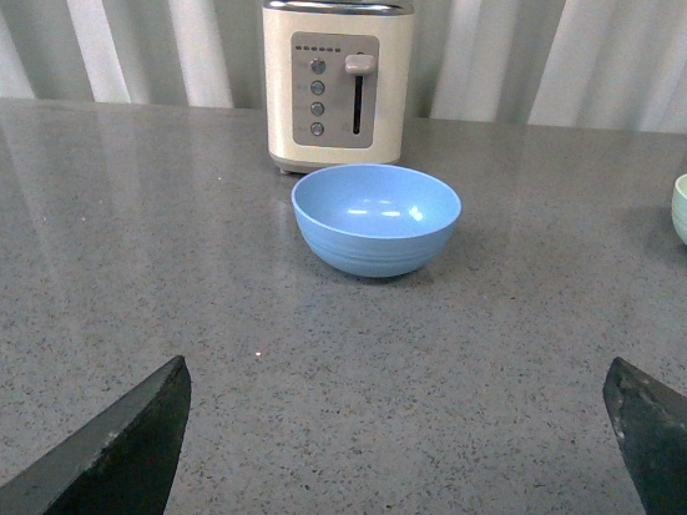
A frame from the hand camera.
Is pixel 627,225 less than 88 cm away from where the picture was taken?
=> yes
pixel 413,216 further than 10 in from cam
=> yes
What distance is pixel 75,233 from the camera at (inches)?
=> 17.3 in
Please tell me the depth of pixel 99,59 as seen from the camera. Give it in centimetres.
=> 77.2 cm
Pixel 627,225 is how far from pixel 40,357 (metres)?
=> 0.516 m
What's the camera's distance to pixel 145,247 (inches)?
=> 16.7 in
